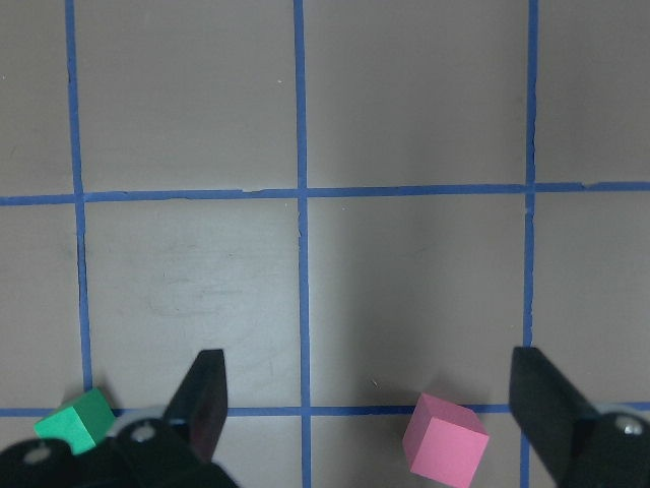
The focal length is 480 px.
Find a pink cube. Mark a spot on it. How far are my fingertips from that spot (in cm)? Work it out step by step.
Where the fingertips would meet: at (367, 357), depth ≈ 15.9 cm
Pink cube: at (445, 437), depth ≈ 45.9 cm
Forward = object depth − fingertip depth = 45.9 − 15.9 = 30.0 cm
Right of the fingertips ≈ 9.7 cm
Down from the fingertips ≈ 15.0 cm
Distance = √(forward² + right² + down²) = √(30.0² + 9.7² + 15.0²) = 34.9 cm
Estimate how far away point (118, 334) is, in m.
0.518
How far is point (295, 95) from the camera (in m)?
0.494
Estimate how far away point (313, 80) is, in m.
0.493
